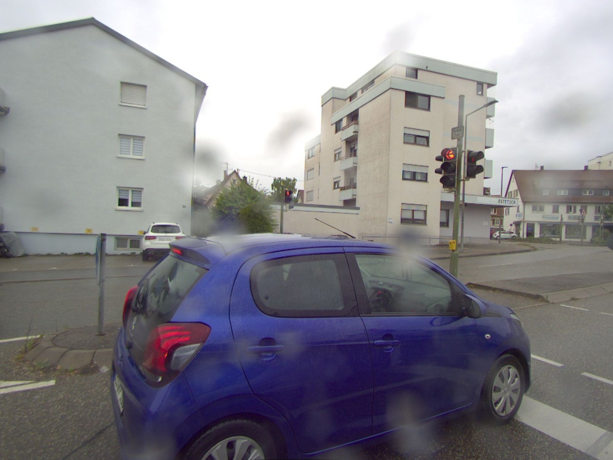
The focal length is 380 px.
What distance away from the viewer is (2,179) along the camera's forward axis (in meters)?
17.4

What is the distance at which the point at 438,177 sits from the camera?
7.92 meters

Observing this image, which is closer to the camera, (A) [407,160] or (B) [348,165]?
(A) [407,160]

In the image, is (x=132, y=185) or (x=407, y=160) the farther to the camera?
(x=407, y=160)

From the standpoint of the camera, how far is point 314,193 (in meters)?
48.3

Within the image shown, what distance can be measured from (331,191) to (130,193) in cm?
2244

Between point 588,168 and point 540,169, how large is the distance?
8.00 m

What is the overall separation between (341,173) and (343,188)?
219 centimetres

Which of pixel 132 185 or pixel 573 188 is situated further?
pixel 573 188

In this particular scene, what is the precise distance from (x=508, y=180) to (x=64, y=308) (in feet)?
257

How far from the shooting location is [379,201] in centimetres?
3019

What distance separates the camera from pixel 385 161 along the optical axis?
29543 millimetres

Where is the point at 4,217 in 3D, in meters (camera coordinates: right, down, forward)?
(-14.36, -0.58, 17.47)

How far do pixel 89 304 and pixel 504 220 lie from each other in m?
77.8

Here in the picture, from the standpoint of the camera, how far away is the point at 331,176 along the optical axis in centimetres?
3880

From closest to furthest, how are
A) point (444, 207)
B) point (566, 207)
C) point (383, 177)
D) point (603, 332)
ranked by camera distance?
1. point (603, 332)
2. point (383, 177)
3. point (444, 207)
4. point (566, 207)

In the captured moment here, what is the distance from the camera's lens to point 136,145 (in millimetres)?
19808

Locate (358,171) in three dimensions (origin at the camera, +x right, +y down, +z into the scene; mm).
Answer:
(4603, -4938, 33550)

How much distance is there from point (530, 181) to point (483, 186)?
4402 cm

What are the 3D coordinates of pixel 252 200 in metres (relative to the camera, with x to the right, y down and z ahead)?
(-2.46, -1.29, 17.12)

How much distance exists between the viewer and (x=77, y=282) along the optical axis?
18594 mm

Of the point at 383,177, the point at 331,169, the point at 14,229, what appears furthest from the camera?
the point at 331,169

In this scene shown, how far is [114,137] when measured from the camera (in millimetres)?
19177
